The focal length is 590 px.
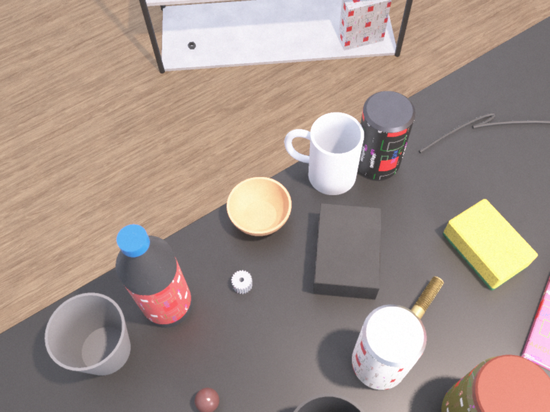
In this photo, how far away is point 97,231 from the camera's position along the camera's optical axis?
6.048 feet

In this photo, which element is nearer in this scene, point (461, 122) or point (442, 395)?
point (442, 395)

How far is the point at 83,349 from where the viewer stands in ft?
2.368

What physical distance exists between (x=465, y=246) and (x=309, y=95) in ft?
4.626

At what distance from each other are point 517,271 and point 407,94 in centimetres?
142.8

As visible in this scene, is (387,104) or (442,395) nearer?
(442,395)

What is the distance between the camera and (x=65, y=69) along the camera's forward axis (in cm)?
216.4

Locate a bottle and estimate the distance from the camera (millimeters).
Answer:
(152, 277), 610 millimeters

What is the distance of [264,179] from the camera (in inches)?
31.44

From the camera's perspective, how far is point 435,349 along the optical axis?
2.352 ft

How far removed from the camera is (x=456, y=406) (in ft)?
2.020

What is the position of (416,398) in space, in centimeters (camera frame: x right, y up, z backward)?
(16.6, -22.6, -69.0)

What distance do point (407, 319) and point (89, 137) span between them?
1.642m

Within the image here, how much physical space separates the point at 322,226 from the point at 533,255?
26.4 cm

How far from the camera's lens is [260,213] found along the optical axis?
80.6 cm

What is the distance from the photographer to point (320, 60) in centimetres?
215.9

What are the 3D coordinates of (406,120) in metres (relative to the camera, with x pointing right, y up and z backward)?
(0.164, 0.107, -0.731)

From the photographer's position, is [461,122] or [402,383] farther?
[461,122]

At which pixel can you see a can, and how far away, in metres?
[388, 346], 0.597 metres

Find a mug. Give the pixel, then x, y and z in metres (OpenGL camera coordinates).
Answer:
(333, 140), at (0.082, 0.091, -0.817)

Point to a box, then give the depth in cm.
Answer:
[348, 251], 73.7 cm
